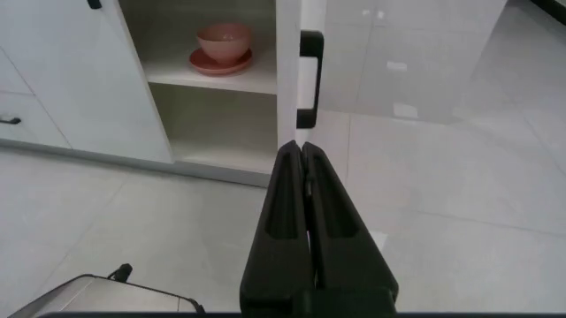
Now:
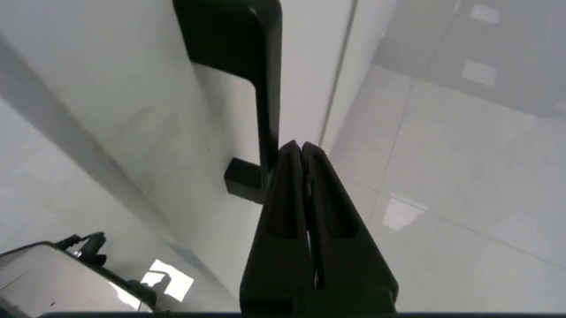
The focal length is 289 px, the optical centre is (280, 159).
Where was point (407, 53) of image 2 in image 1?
[340, 96]
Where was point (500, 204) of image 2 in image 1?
[438, 190]
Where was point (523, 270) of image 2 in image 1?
[467, 232]
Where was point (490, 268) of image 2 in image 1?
[444, 237]
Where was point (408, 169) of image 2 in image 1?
[363, 179]
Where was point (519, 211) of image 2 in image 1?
[453, 191]
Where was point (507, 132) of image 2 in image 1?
[428, 139]
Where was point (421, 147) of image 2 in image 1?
[369, 161]
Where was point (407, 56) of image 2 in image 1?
[340, 98]
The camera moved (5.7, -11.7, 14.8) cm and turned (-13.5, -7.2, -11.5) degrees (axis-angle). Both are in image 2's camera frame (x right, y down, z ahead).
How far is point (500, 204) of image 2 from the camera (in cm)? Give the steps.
Match in image 1: (438, 190)
Lens distortion: small
With the camera's turn undone = (438, 190) rotated by (13.5, 7.2, 11.5) degrees = (483, 159)
Disparity in y = 159 − 204 = -45 px
Pixels from centre = 159 − 159 = 0 px
Depth = (focal length × move down − pixels from centre × move ahead) ÷ disparity = (289 × (-11.7) − 0 × 14.8) ÷ (-45) = (-3381.3 − 0) ÷ (-45) = -3381.3 ÷ (-45) = 75.1 cm
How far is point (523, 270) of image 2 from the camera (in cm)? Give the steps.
Match in image 1: (467, 232)
Lens distortion: small
With the camera's turn undone = (467, 232) rotated by (13.5, 7.2, 11.5) degrees = (499, 207)
Disparity in y = 207 − 270 = -63 px
Pixels from centre = 207 − 159 = 48 px
Depth = (focal length × move down − pixels from centre × move ahead) ÷ disparity = (289 × (-11.7) − 48 × 14.8) ÷ (-63) = (-3381.3 − 710.4) ÷ (-63) = -4091.7 ÷ (-63) = 64.9 cm
